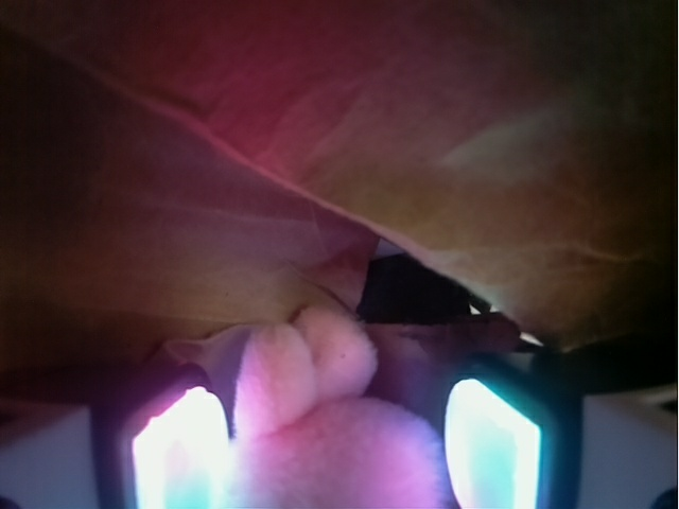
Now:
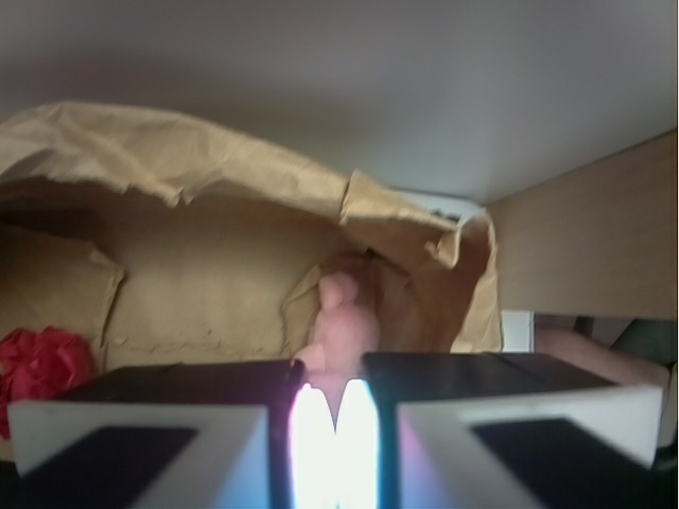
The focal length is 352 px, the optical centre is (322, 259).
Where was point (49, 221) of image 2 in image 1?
out of view
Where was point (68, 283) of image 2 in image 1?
out of view
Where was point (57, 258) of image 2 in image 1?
out of view
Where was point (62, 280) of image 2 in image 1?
out of view
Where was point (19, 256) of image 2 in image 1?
out of view
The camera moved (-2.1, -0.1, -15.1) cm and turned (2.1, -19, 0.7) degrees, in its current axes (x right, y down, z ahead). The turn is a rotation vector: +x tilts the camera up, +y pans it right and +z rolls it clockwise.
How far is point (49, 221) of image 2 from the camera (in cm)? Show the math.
In image 1: out of view, so can't triangulate
Estimated depth ≈ 18.2 cm
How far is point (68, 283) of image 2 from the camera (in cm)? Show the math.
In image 1: out of view, so can't triangulate
Estimated depth ≈ 18.1 cm
